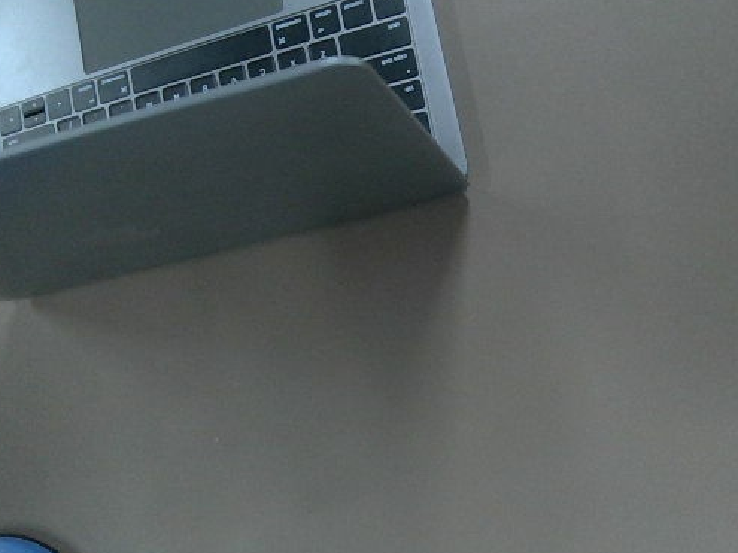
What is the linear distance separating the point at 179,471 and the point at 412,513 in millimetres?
144

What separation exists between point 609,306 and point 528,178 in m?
0.081

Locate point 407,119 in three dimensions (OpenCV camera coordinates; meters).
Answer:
(0.013, -0.053, 0.232)

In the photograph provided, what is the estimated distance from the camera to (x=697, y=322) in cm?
34.4

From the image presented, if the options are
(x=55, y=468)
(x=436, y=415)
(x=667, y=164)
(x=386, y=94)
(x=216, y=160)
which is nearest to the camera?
(x=386, y=94)

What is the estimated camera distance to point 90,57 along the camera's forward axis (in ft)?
1.439

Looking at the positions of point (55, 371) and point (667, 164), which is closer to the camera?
point (667, 164)

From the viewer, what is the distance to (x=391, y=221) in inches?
15.39

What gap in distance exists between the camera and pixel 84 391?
0.444 meters

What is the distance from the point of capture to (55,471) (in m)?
0.448

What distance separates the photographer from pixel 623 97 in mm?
357

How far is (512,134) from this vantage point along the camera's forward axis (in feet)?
1.223

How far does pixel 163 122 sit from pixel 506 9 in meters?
0.248

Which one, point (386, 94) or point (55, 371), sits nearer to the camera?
point (386, 94)

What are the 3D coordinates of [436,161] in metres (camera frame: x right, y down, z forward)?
(0.029, -0.050, 0.297)

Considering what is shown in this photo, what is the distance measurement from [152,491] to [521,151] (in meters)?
0.297

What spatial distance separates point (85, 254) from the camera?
349 millimetres

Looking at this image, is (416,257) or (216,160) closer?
(216,160)

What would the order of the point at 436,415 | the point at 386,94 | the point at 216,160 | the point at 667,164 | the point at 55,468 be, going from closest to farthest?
the point at 386,94 < the point at 216,160 < the point at 667,164 < the point at 436,415 < the point at 55,468

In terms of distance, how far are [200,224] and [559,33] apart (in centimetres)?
21.5

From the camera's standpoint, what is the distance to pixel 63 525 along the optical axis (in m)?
0.445

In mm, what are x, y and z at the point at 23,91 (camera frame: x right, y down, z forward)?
(-221, -119, 452)

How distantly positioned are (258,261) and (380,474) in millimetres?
142
